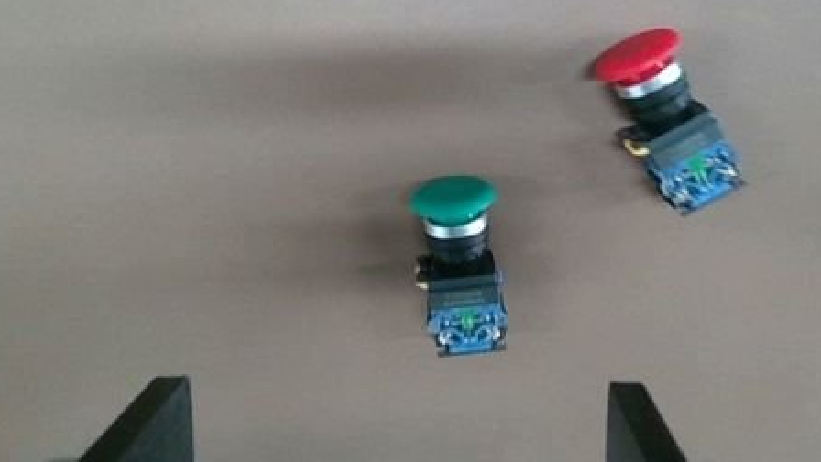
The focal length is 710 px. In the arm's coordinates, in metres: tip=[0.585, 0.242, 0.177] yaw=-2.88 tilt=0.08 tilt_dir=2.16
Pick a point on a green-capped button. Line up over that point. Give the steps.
Green-capped button: pixel (451, 202)
Where the gripper would land: (416, 206)
Gap right in the picture ≈ 0.016 m
Gap up in the picture ≈ 0.002 m
Picture right, in the arm's axes = (cos(yaw), sin(yaw)) = (cos(-2.88), sin(-2.88)) = (-0.966, -0.259)
Picture up, in the arm's axes = (-sin(yaw), cos(yaw)) = (0.259, -0.966)
Move = gap right * picture right + gap up * picture up = 0.016 * (-0.966, -0.259) + 0.002 * (0.259, -0.966) = (-0.015, -0.006) m
Goal = tip + move = (0.585, 0.242) + (-0.015, -0.006) = (0.570, 0.236) m
Length of the move = sqrt((-0.015)^2 + (-0.006)^2) = 0.016 m
Lined up already (within 0.02 m)? 0.016 < 0.02, so yes
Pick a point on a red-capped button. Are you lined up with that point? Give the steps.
Red-capped button: pixel (638, 57)
Where the gripper would land: (416, 206)
Gap right in the picture ≈ 0.096 m
Gap up in the picture ≈ 0.066 m
Picture right, in the arm's axes = (cos(yaw), sin(yaw)) = (cos(-2.88), sin(-2.88)) = (-0.966, -0.259)
Picture up, in the arm's axes = (-sin(yaw), cos(yaw)) = (0.259, -0.966)
Move = gap right * picture right + gap up * picture up = 0.096 * (-0.966, -0.259) + 0.066 * (0.259, -0.966) = (-0.076, -0.089) m
Goal = tip + move = (0.585, 0.242) + (-0.076, -0.089) = (0.509, 0.153) m
Length of the move = sqrt((-0.076)^2 + (-0.089)^2) = 0.117 m
Lined up (within 0.02 m)? 0.117 >= 0.02, so no
